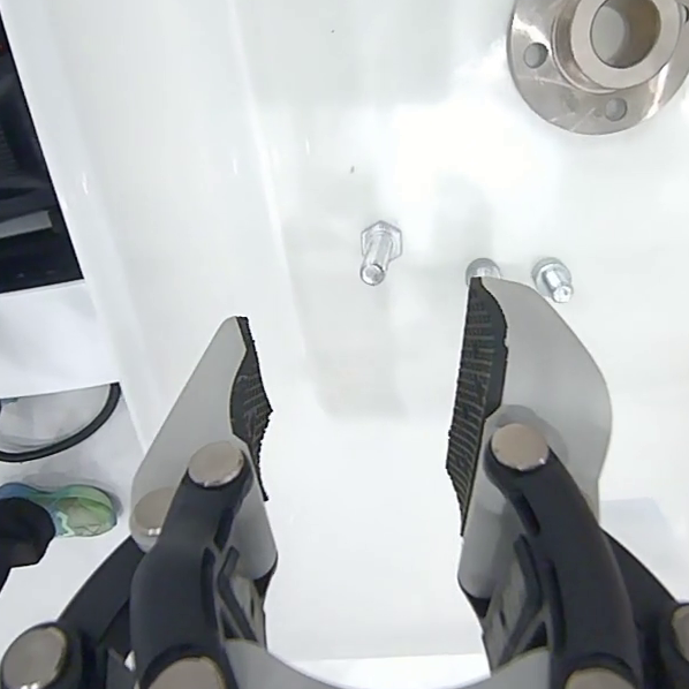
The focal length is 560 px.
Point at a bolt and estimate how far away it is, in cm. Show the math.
Position in the image: (380, 241)
Opposite edges: (380, 284), (382, 221)
Apparent span = sqrt((382 - 380)^2 + (284 - 221)^2) = 63 px
True span ≈ 2.2 cm
Depth = focal length * true span / apparent span = 560 * 2.2 / 63 = 19.6 cm
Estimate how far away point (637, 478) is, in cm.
23.0
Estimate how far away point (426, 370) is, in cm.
21.7
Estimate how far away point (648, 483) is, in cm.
23.0
